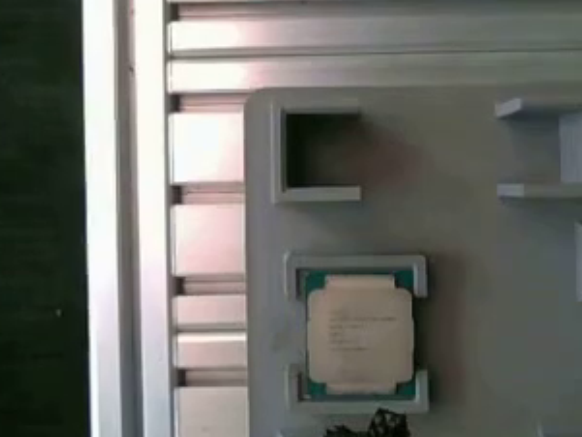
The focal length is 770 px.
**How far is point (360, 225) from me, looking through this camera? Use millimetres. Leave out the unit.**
328

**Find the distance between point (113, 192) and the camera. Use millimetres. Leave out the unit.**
336

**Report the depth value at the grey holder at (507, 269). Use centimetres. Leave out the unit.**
32.7

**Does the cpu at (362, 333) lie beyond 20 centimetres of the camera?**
yep

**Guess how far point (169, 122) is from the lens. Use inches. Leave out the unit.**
13.2

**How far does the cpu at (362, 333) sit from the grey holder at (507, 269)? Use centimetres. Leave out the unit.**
6.9

